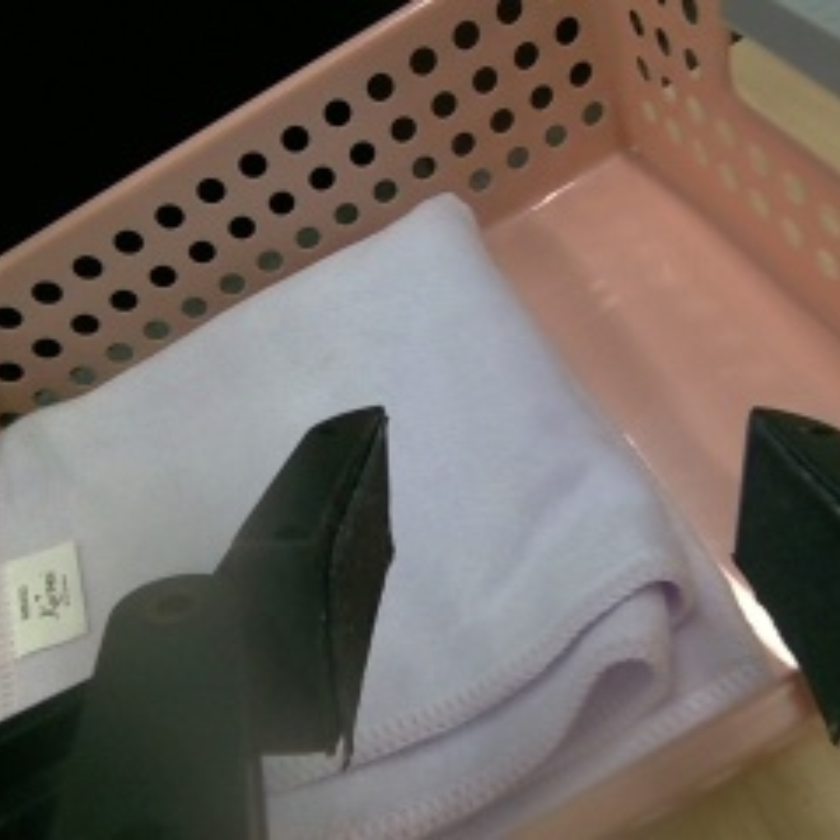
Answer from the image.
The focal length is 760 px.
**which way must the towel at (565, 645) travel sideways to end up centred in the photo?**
left

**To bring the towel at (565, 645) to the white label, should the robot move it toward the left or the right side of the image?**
left

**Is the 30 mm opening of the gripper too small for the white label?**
no

